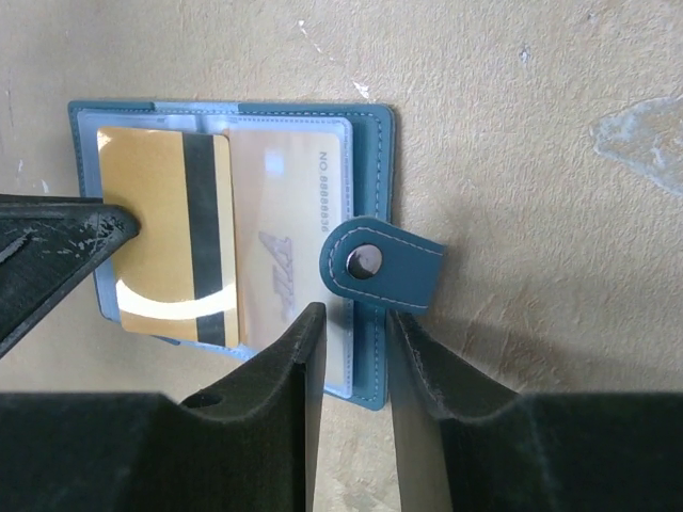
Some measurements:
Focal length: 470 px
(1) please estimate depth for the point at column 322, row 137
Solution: Approximately 14 cm
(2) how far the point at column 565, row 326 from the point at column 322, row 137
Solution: Approximately 9 cm
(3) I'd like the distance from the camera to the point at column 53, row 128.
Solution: Approximately 22 cm
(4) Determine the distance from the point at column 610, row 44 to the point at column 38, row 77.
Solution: Approximately 23 cm
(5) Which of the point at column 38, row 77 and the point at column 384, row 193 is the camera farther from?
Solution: The point at column 38, row 77
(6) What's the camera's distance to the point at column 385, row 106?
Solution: Approximately 13 cm
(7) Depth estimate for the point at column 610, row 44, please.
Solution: Approximately 10 cm
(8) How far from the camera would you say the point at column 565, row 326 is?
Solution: Approximately 12 cm
